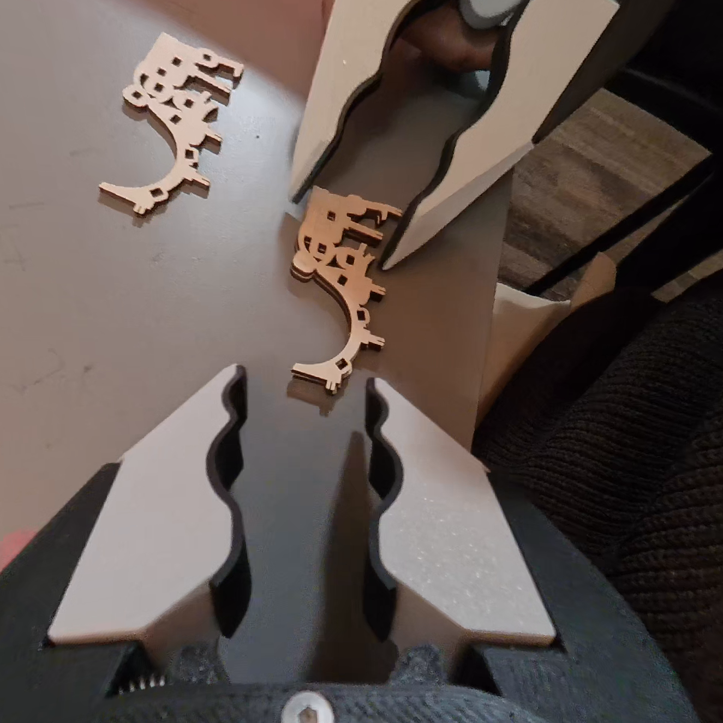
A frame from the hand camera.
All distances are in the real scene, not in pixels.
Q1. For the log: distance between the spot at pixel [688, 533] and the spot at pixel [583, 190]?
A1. 1662 millimetres.

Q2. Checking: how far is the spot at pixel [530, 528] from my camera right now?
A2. 80 millimetres.

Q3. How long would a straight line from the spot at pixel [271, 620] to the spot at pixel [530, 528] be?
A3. 89 millimetres.

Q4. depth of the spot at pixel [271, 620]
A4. 124 millimetres.

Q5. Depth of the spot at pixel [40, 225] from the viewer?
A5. 143 millimetres.

